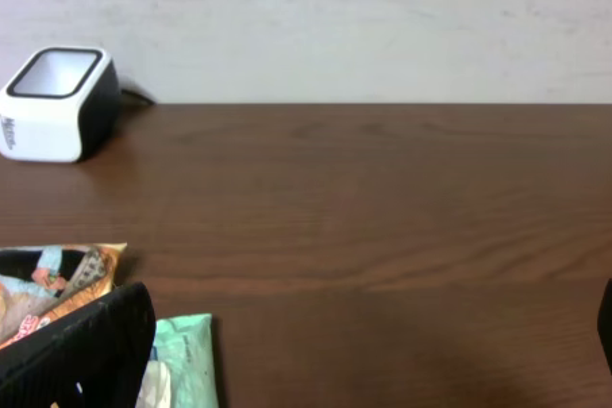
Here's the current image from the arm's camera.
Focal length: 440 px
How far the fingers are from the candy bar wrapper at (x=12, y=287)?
26.6 centimetres

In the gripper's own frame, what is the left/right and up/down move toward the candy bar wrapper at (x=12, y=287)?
left 21.1 centimetres and down 10.1 centimetres

